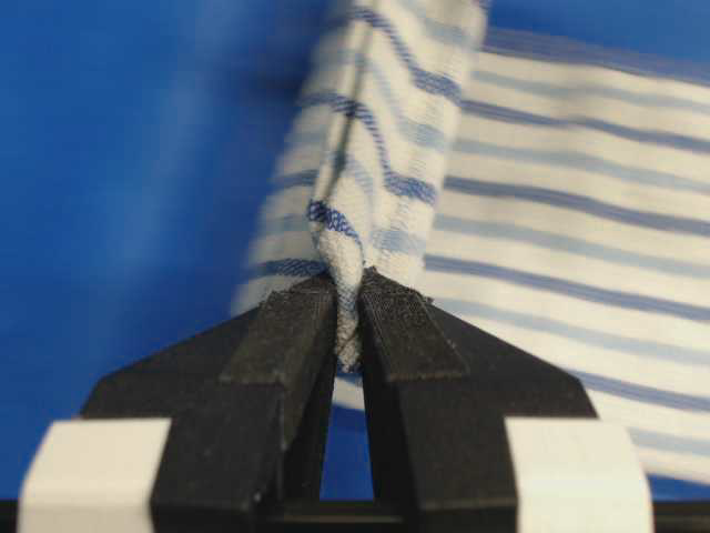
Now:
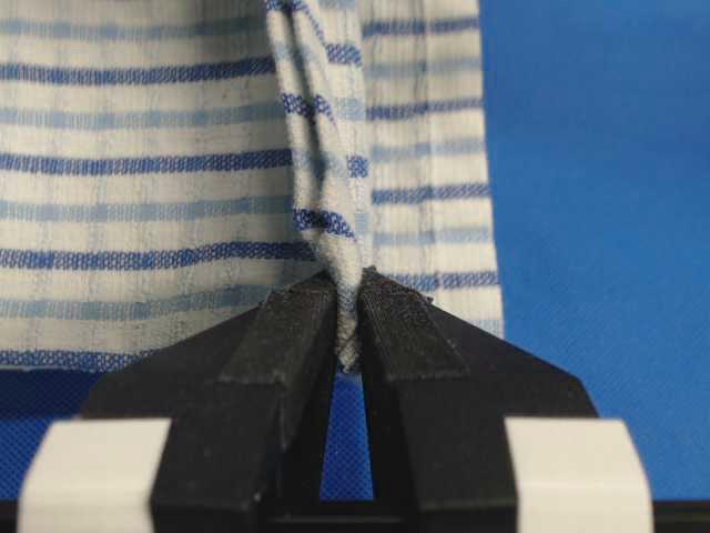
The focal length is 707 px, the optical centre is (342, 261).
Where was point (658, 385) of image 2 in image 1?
out of view
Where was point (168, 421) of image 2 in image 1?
on the gripper
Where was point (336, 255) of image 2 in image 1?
moved
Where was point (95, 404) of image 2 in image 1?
on the gripper
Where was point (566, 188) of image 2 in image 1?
out of view
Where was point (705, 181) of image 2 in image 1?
out of view
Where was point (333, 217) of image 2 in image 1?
moved
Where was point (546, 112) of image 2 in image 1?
out of view
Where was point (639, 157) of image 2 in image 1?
out of view
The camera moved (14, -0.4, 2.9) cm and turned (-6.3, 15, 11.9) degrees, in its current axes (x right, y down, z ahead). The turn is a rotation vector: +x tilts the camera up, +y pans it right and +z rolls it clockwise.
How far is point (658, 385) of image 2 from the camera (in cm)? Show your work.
In image 1: out of view, so can't triangulate
Depth by eye ≈ 17.3 cm
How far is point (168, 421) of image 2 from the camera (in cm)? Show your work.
In image 1: it moves with the camera, so can't triangulate
Depth by eye ≈ 7.5 cm
